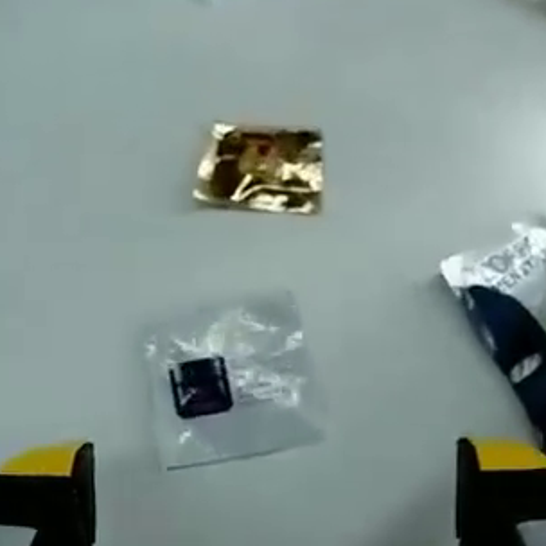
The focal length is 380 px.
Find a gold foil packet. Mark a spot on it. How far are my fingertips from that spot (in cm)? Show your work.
Where the fingertips would meet: at (254, 428), depth ~ 12.4 cm
Gold foil packet: at (254, 167), depth ~ 19.3 cm
Forward = object depth - fingertip depth = 19.3 - 12.4 = 6.9 cm
Right of the fingertips ~ -0.2 cm
Down from the fingertips ~ -11.0 cm
Straight-line distance = sqrt(forward**2 + right**2 + down**2) = sqrt(6.9**2 + (-0.2)**2 + (-11.0)**2) = 13.0 cm
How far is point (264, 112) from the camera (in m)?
0.216
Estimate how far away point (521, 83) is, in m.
0.278
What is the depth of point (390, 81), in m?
0.244
